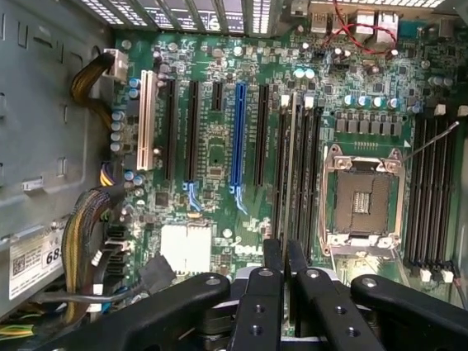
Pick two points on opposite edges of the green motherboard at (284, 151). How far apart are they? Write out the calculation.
Actual span ~ 25.8 cm
Opposite edges: (115, 141), (403, 158)
Span in pixels = sqrt((403 - 115)**2 + (158 - 141)**2) = 289 px
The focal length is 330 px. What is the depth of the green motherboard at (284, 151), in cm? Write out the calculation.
Depth = focal length * actual span / span in pixels = 330 * 25.8 / 289 = 29.5 cm
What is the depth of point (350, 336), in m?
0.074
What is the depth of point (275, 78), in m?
0.290
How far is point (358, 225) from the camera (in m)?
0.297
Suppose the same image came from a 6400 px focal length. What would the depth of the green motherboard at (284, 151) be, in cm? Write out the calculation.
Depth = focal length * actual span / span in pixels = 6400 * 25.8 / 289 = 571.3 cm
